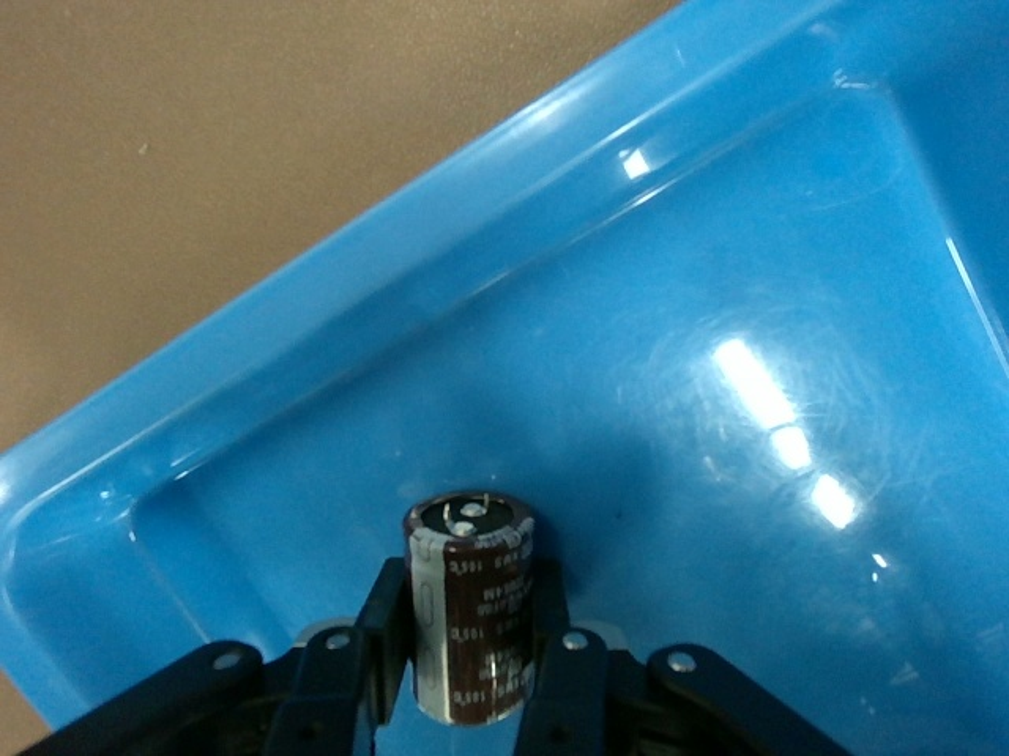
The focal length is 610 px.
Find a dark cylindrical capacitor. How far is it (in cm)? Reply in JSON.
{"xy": [467, 539], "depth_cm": 13.0}
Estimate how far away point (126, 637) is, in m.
0.160
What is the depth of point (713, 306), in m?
0.139
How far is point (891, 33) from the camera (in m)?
0.111
